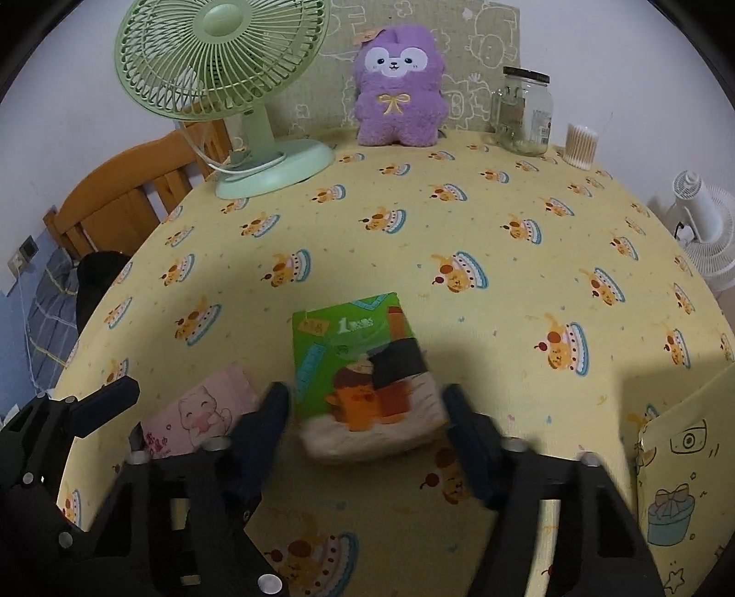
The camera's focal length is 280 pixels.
closest between the surface at (448,501) and the surface at (567,116)	the surface at (448,501)
distance from camera to the green tissue pack near (362,367)	112 mm
depth order the surface at (355,237) vs the surface at (206,383) - farther	the surface at (355,237)
the surface at (355,237) distance from the green tissue pack near (362,367)	127 mm
nearer the camera, the surface at (447,270) or the surface at (357,75)	the surface at (447,270)
the surface at (494,385) observed depth	123 mm
Euclidean the surface at (447,270)–the surface at (567,116)	509 mm
